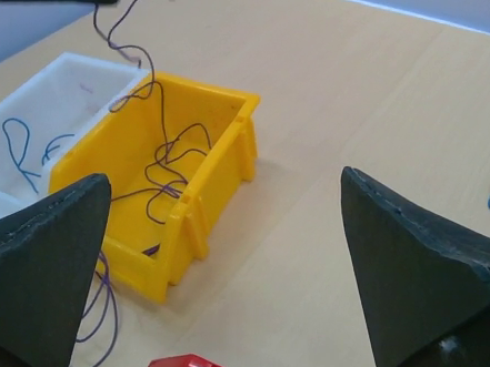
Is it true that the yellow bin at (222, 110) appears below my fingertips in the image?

No.

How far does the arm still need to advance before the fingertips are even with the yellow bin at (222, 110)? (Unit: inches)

7.4 in ahead.

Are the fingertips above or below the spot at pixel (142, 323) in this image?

The fingertips appear above the spot at pixel (142, 323) in the image.

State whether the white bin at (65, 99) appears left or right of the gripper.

I'd say left.

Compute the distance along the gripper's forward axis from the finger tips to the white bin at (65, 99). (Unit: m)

About 0.233 m.

